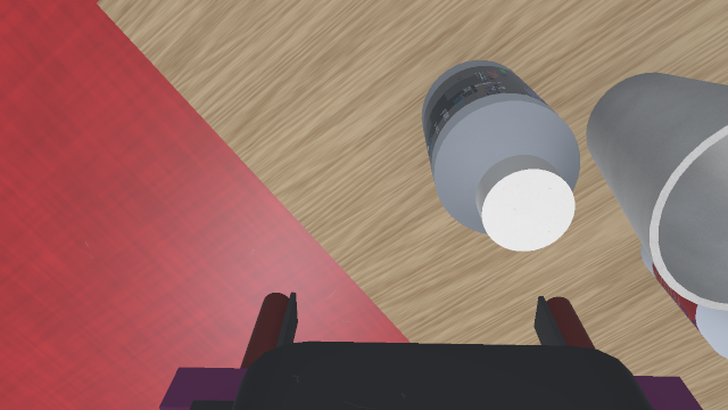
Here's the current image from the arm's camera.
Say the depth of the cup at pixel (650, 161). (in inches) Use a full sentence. Looking through the camera, the cup at pixel (650, 161) is about 7.8 inches away.
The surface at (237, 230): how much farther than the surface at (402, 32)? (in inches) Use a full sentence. Subtracting the depth of the surface at (402, 32) from that of the surface at (237, 230) gives 2.1 inches.
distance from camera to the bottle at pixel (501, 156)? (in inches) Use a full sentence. The range from the camera to the bottle at pixel (501, 156) is 7.3 inches.
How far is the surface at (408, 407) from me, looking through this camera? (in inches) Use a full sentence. The distance between the lens and the surface at (408, 407) is 2.9 inches.
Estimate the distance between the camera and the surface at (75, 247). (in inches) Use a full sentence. The z-distance from the camera to the surface at (75, 247) is 12.7 inches.
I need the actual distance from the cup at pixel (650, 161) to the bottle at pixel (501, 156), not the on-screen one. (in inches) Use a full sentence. The cup at pixel (650, 161) and the bottle at pixel (501, 156) sit about 2.3 inches from each other.
